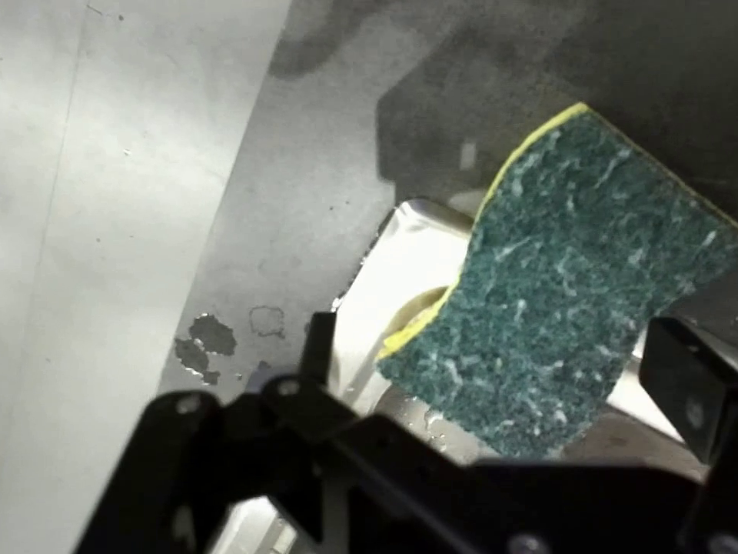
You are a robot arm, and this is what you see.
The distance from the sponge at [559, 292] to the surface at [155, 78] is 44.7 inches.
The estimated depth of the sponge at [559, 292] from the camera is 6.9 inches.
The range from the camera to the surface at [115, 87] is 45.2 inches.
Measured in 3D, the distance from the surface at [115, 87] to the surface at [178, 439] is 48.1 inches.
Looking through the camera, the surface at [623, 243] is about 6.5 inches away.
Measured from the camera, the surface at [497, 213] is 6.7 inches away.
The distance between the lens and the surface at [224, 504] is 4.5 inches.
Of the surface at [178, 439] and the surface at [155, 78], the one farther from the camera is the surface at [155, 78].
